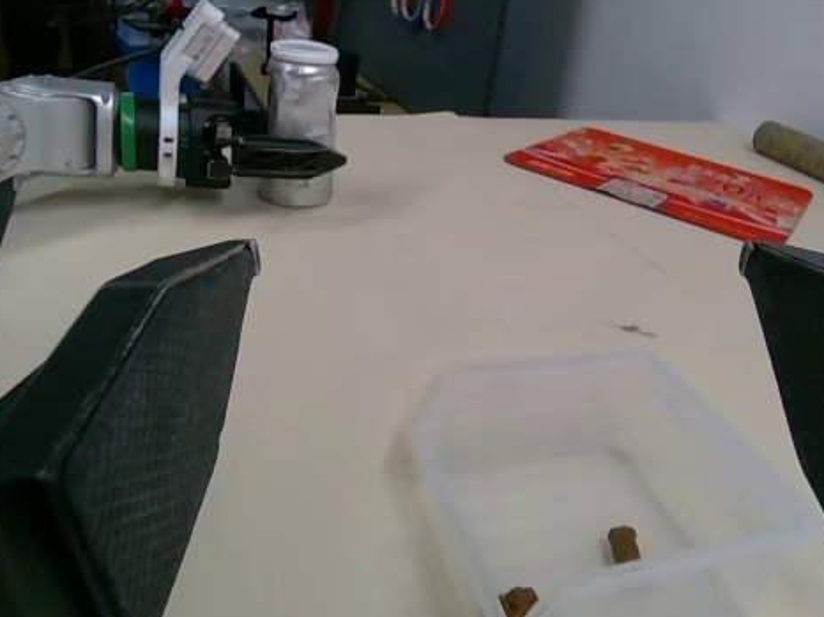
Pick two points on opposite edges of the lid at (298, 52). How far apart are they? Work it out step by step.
True span ≈ 4.6 cm
Edges: (271, 52), (338, 52)
Apparent span = 338 − 271 = 67 px
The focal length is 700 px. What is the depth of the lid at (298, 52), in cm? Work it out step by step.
Distance = focal length × true span / apparent span = 700 × 4.6 / 67 = 48.1 cm
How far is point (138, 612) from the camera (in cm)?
6.4
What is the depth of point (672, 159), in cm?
78.2
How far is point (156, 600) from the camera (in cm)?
6.8
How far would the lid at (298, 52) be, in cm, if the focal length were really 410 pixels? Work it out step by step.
Distance = focal length × true span / apparent span = 410 × 4.6 / 67 = 28.1 cm
